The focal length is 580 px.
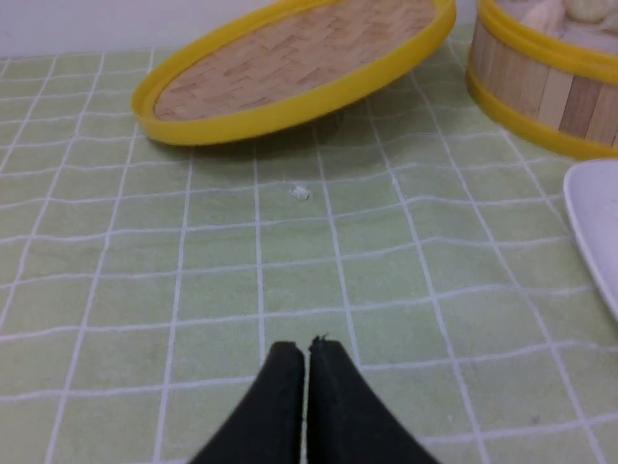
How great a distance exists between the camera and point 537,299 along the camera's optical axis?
31.9 centimetres

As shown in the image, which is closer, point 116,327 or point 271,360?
point 271,360

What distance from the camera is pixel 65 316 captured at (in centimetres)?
31.6

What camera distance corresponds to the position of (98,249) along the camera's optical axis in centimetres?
35.6

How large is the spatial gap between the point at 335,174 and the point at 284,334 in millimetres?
145

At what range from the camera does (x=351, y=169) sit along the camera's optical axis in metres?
0.41

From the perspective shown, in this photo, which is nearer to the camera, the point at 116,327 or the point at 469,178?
the point at 116,327

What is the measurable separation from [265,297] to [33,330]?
0.409 ft

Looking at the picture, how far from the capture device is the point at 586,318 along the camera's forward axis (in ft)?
1.01

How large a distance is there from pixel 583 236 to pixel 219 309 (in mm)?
204

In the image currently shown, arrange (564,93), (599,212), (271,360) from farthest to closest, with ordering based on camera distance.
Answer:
(564,93), (599,212), (271,360)

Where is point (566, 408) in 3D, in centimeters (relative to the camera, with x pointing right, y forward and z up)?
(11.8, 27.0, -8.1)

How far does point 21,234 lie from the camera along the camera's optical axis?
367 mm

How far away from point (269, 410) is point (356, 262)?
10.23 inches

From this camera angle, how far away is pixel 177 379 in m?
0.28

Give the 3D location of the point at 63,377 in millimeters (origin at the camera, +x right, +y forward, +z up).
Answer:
(-121, 284, -72)

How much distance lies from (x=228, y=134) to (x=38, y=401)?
7.43 inches

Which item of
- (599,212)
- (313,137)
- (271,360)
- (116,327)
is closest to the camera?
(271,360)

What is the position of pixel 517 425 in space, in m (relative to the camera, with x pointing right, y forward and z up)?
(0.094, 0.265, -0.087)

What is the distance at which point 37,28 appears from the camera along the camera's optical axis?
1.826 ft

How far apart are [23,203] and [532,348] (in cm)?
33.1

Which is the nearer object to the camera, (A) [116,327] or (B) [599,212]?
(A) [116,327]

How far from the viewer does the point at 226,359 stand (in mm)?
293
